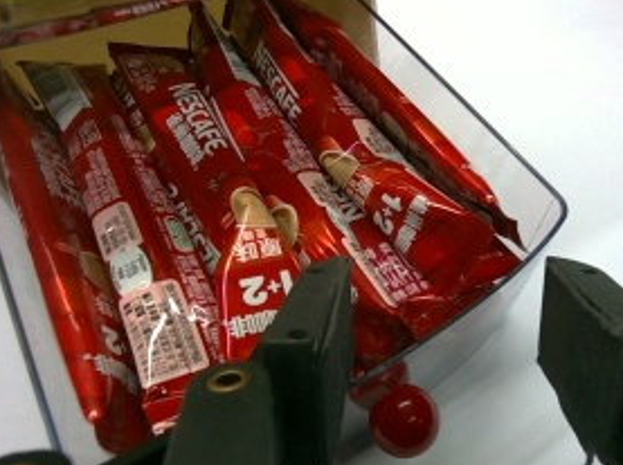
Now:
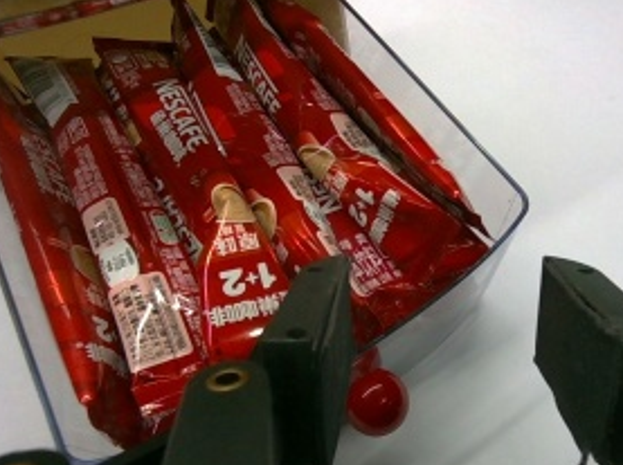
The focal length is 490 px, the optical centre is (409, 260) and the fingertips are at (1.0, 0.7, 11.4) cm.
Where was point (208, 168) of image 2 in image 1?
[226, 172]
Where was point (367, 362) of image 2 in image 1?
[395, 377]
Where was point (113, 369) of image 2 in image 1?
[123, 384]
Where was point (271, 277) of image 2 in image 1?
[291, 285]
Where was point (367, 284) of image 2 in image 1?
[394, 295]
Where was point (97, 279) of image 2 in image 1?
[108, 287]
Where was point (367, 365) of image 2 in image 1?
[395, 380]
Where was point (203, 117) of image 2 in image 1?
[221, 122]
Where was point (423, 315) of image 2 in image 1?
[451, 329]
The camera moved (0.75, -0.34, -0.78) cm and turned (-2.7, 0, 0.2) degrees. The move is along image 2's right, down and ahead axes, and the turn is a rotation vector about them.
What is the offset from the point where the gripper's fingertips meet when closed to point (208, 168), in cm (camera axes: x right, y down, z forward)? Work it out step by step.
Match in image 1: (226, 172)
Lens distortion: small
Without the rotation = (226, 172) rotated by (2.7, 0, -0.2) degrees = (224, 149)
Parallax in y = 149 − 168 = -19 px
Pixels from centre = 149 − 260 = -111 px
Depth = (focal length × move down − pixels from centre × move ahead) ÷ parallax = (490 × (-0.34) − (-111) × (-0.78)) ÷ (-19) = (-166.6 − 86.58) ÷ (-19) = -253.18 ÷ (-19) = 13.3 cm
Right of the camera = (x − centre x) × depth ÷ focal length = (208 − 409) × 13.3 ÷ 490 = -5.5 cm
Down from the camera = (y − centre y) × depth ÷ focal length = (168 − 260) × 13.3 ÷ 490 = -2.5 cm
Offset = (right, down, depth) − fingertips = (-5.5, -2.5, 13.3) − (1.0, 0.7, 11.4) = (-6.5, -3.2, 1.9) cm
Between the fingers? no
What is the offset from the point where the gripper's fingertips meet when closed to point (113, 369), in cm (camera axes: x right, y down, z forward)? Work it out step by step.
Match in image 1: (123, 384)
Lens distortion: small
Without the rotation = (123, 384) rotated by (2.7, 0, -0.2) degrees = (126, 361)
Parallax in x = 126 − 113 = 13 px
Pixels from centre = 126 − 409 = -283 px
Depth = (focal length × move right − pixels from centre × move ahead) ÷ parallax = (490 × 0.75 − (-283) × (-0.78)) ÷ 13 = (367.5 − 220.74) ÷ 13 = 146.76 ÷ 13 = 11.3 cm
Right of the camera = (x − centre x) × depth ÷ focal length = (113 − 409) × 11.3 ÷ 490 = -6.8 cm
Down from the camera = (y − centre y) × depth ÷ focal length = (369 − 260) × 11.3 ÷ 490 = 2.5 cm
Offset = (right, down, depth) − fingertips = (-6.8, 2.5, 11.3) − (1.0, 0.7, 11.4) = (-7.8, 1.8, -0.1) cm
Between the fingers? no
